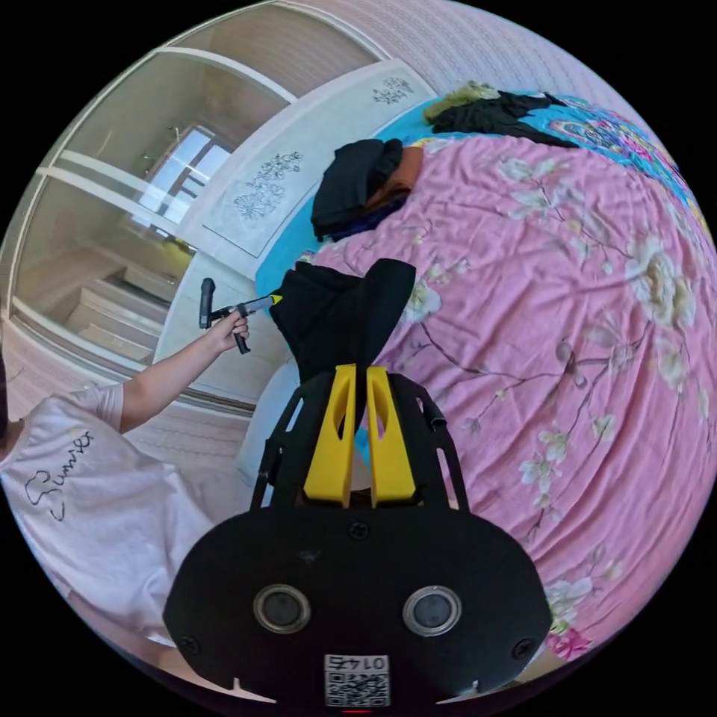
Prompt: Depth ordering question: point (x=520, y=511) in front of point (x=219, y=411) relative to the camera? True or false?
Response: True

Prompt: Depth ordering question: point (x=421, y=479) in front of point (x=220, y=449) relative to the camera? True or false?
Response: True

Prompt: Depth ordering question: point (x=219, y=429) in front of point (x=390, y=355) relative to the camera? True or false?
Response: False

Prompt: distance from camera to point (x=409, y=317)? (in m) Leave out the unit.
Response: 0.29

